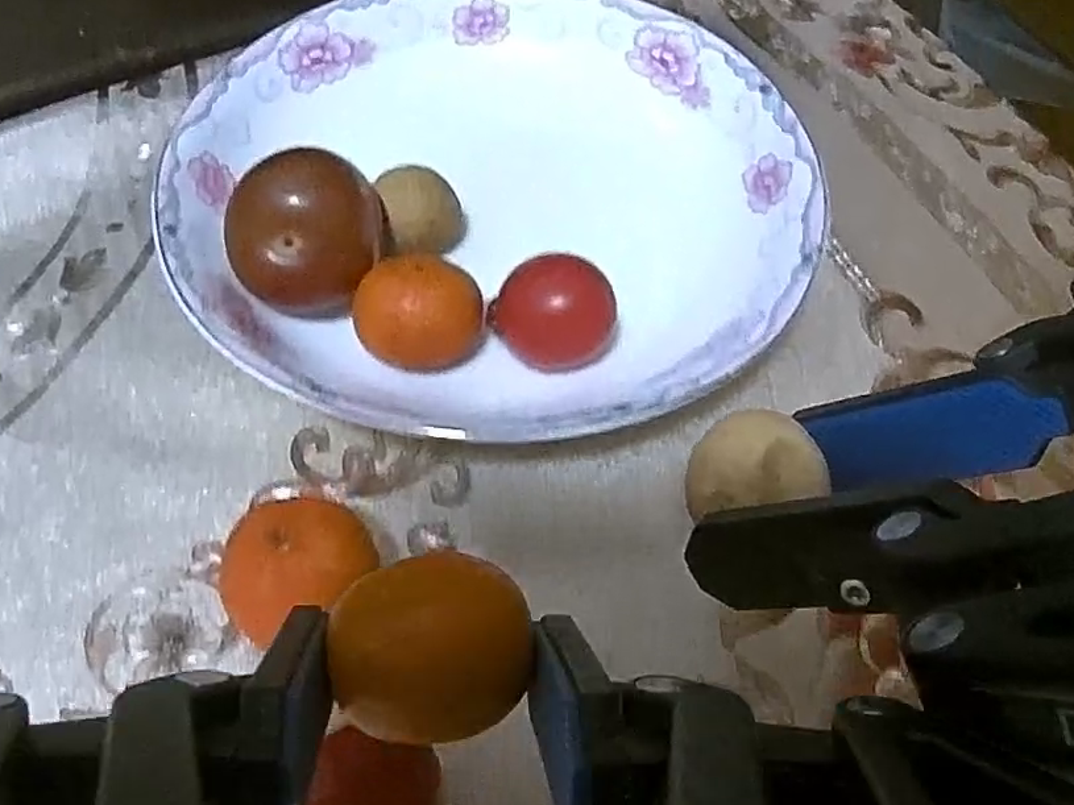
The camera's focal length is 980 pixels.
Is the dark red tomato @ (x=551, y=308) too big across to fit between gripper fingers set to 1.3 cm? Return a boolean.
true
If the robot picked up the small tan fruit @ (x=426, y=219), which horizontal direction would it need to carry it to reach the flowered white plate @ (x=594, y=124)?
right
Answer down or up: on screen, which way is the orange fruit @ (x=434, y=635) from the small tan fruit @ (x=426, y=219)?
down
Direction in the image for moving the flowered white plate @ (x=594, y=124) to the dark red tomato @ (x=551, y=308)? Answer up or down.
down
Tell me: is the orange fruit @ (x=434, y=635) closer to or farther from the camera than the flowered white plate @ (x=594, y=124)?
closer
